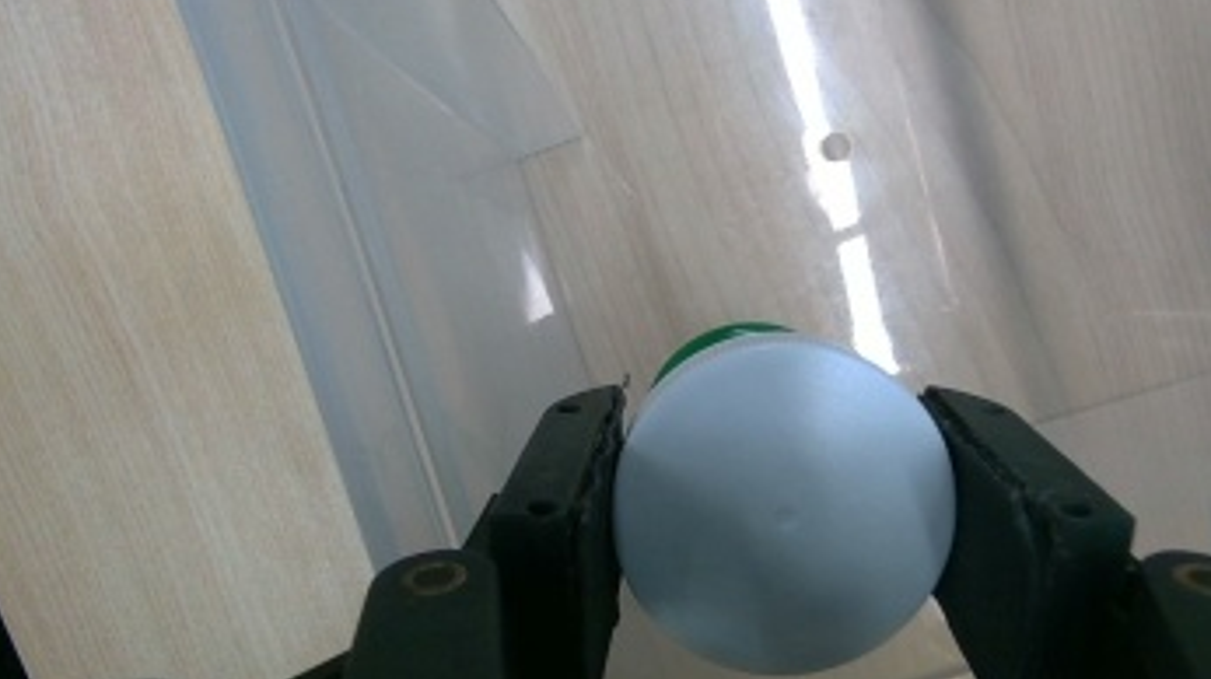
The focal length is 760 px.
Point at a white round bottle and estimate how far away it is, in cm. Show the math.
Pixel: (771, 505)
Edge pixels: (785, 330), (785, 673)
Span in pixels = 673 - 330 = 343 px
Actual span ≈ 3.9 cm
Depth = focal length · actual span / span in pixels = 760 · 3.9 / 343 = 8.6 cm
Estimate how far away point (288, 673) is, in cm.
18.1
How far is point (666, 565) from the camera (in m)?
0.086
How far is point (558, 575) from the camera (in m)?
0.072
